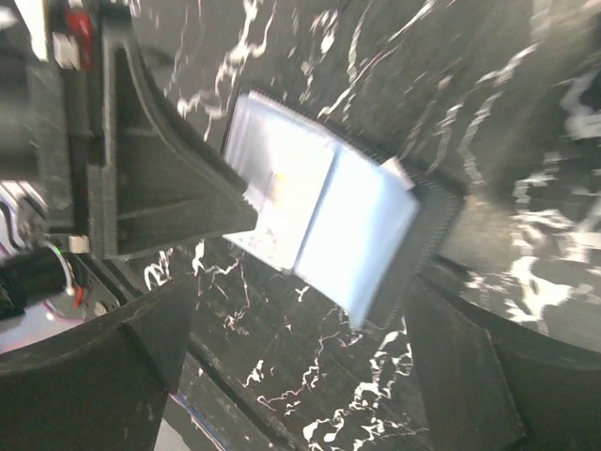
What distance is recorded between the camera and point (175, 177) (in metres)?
0.195

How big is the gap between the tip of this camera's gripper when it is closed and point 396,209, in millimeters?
96

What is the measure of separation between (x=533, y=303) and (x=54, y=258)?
460mm

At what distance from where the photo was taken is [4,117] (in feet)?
0.517

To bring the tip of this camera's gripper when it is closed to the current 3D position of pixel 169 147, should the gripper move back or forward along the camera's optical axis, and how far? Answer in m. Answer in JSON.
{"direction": "forward", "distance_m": 0.032}

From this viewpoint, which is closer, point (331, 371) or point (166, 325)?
point (166, 325)

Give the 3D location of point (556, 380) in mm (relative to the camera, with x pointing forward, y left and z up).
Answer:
(59, -38, -23)

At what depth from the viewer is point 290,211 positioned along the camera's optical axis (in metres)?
0.251

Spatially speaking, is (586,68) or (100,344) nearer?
(100,344)

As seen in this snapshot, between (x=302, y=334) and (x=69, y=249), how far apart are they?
0.579 ft

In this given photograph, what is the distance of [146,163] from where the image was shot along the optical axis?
0.183 meters

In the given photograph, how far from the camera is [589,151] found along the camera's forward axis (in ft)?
0.578

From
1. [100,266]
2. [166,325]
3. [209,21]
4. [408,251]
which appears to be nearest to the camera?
[166,325]

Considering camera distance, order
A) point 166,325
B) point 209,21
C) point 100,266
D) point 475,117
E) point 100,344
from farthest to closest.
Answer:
point 100,266
point 209,21
point 475,117
point 166,325
point 100,344

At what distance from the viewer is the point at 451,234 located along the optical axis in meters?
0.221

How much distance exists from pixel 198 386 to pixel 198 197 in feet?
0.893

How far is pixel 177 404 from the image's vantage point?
43.5cm

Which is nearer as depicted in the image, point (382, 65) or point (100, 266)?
point (382, 65)

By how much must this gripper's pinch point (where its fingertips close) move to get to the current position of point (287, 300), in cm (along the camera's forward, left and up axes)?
(15.4, 0.9, -3.5)

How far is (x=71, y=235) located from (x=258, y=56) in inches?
5.97

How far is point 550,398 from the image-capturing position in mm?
61

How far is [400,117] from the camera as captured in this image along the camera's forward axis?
0.712 ft

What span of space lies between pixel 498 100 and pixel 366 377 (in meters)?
0.196

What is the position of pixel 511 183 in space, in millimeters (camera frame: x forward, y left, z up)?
(197, -103, 20)

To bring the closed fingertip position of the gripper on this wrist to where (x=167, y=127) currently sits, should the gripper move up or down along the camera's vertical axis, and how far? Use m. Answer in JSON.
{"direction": "up", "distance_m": 0.062}

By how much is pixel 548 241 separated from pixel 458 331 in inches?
5.15

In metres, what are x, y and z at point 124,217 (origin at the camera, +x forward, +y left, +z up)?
(0.188, 0.081, 0.004)
